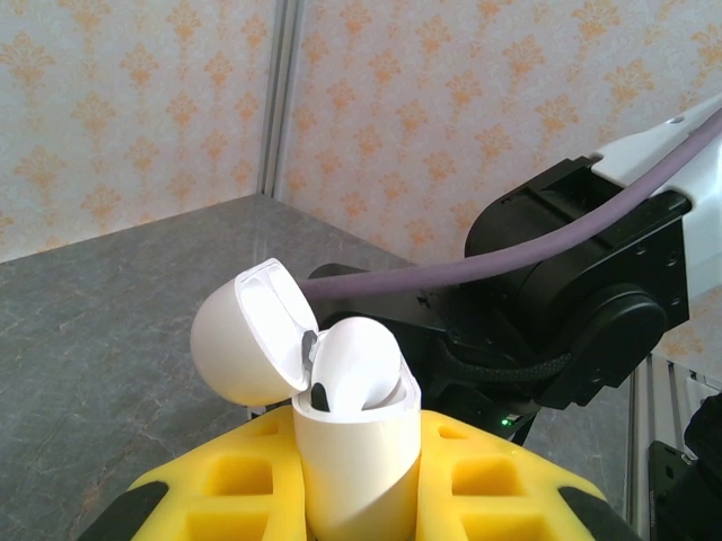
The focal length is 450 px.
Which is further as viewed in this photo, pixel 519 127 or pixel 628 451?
pixel 519 127

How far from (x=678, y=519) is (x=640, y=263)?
0.371m

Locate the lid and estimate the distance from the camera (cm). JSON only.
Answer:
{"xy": [246, 335], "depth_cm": 7.8}

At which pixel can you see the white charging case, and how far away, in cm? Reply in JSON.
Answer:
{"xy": [352, 457], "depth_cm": 6.6}

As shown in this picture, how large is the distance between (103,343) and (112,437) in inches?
4.86

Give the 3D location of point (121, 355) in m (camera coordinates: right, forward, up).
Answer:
(-0.234, 0.441, -0.084)

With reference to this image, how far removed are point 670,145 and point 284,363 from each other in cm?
18.6

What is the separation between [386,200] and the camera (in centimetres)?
80.9

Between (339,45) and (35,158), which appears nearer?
(35,158)

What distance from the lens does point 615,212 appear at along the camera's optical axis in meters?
0.147

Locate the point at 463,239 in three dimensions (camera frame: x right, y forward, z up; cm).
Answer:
(18.4, 76.1, 5.5)

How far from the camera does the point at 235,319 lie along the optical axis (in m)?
0.080

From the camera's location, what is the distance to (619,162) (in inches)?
7.29

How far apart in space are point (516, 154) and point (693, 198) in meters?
0.552

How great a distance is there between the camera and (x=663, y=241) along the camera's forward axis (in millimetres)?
155

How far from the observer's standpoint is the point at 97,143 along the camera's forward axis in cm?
59.8

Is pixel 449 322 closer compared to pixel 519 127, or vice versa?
pixel 449 322

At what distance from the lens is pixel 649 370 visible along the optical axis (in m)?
0.620

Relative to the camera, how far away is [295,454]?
2.84 inches
